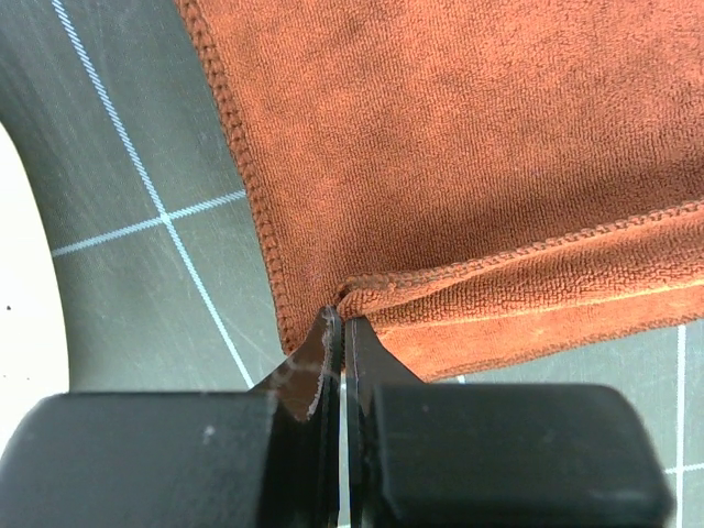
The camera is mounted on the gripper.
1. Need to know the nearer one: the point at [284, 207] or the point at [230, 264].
the point at [284, 207]
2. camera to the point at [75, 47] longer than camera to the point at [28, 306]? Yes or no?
no
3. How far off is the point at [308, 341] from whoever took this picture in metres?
around 0.110 m
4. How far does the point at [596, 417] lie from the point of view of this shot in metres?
around 0.033 m
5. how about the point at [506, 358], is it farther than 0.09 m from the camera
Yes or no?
yes
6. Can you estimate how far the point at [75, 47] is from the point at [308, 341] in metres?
around 0.143 m
